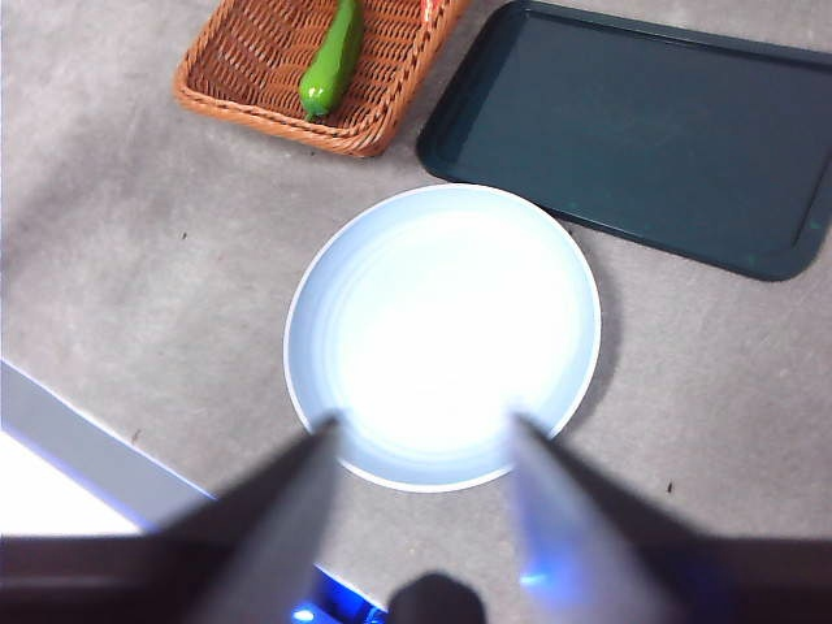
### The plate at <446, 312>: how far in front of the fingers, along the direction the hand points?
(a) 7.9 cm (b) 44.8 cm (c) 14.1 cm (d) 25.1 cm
(d) 25.1 cm

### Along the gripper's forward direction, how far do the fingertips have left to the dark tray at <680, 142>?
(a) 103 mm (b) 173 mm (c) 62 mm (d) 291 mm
(d) 291 mm

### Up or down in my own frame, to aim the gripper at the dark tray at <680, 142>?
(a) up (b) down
(a) up

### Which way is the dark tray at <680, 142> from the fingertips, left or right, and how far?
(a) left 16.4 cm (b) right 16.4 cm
(b) right 16.4 cm

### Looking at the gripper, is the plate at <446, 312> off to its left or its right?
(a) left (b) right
(b) right

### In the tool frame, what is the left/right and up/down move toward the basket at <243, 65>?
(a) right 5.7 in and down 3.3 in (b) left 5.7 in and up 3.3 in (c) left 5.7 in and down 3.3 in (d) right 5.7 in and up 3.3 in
(b) left 5.7 in and up 3.3 in

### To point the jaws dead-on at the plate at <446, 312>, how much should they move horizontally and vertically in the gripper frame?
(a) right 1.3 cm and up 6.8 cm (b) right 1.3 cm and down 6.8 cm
(b) right 1.3 cm and down 6.8 cm

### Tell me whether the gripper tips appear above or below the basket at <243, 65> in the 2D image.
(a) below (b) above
(a) below

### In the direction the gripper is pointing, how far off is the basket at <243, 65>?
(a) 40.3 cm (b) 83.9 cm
(a) 40.3 cm

